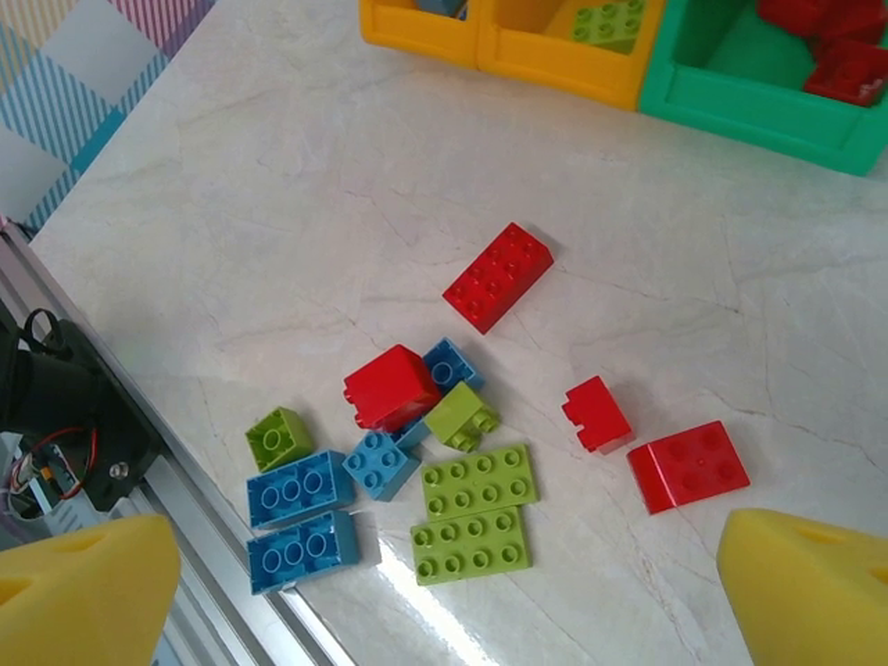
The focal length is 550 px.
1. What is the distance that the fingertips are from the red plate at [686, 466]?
About 20.2 cm
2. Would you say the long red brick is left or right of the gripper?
Right
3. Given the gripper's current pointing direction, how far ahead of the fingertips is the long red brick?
About 24.3 cm
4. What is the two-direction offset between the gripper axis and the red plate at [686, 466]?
11.5 cm right, 9.7 cm down
